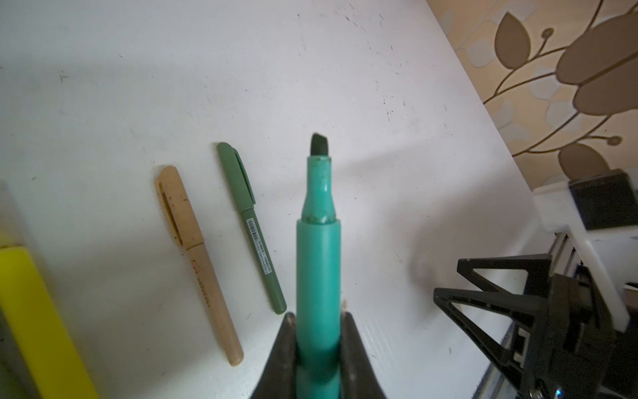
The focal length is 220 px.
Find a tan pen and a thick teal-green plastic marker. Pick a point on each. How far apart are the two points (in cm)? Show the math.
Tan pen: at (187, 236), depth ≈ 15.3 cm
Thick teal-green plastic marker: at (317, 225), depth ≈ 6.4 cm
Difference in the image plane ≈ 9.2 cm
Depth difference = 15.3 − 6.4 = 8.9 cm
Straight-line distance = √(difference in the image plane² + depth difference²) = √(9.2² + 8.9²) = 12.8 cm
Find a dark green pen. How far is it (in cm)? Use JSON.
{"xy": [236, 175], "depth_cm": 18.1}
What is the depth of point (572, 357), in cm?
15.5
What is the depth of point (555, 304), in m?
0.166
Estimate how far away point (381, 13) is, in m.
0.407
